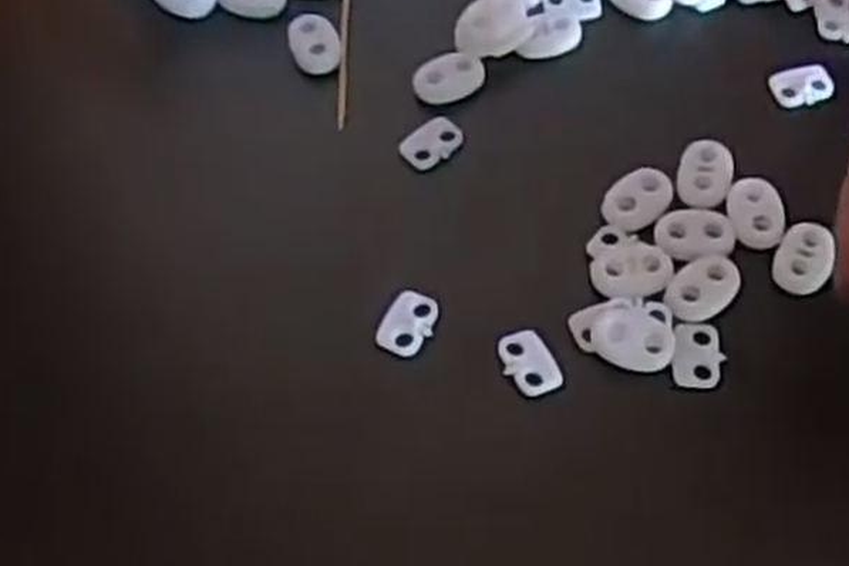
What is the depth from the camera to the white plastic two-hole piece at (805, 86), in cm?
34.9
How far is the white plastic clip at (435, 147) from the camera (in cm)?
34.0
